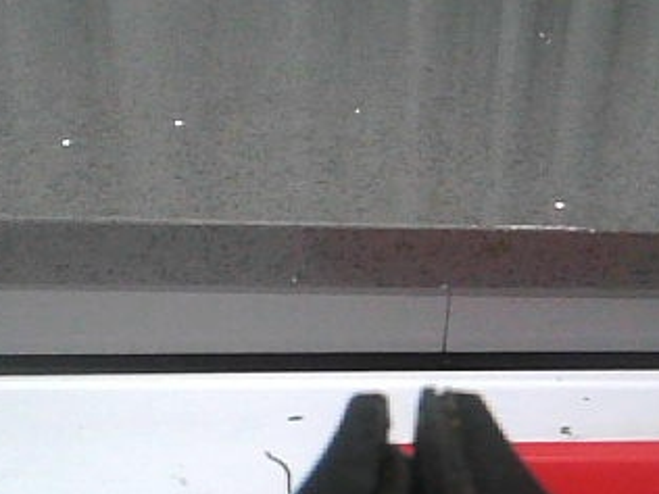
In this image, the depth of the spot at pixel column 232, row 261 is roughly 57.0 cm.
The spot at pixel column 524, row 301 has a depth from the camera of 59.5 cm.
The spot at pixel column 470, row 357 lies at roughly 61.3 cm from the camera.
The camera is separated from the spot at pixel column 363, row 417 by 11.6 cm.
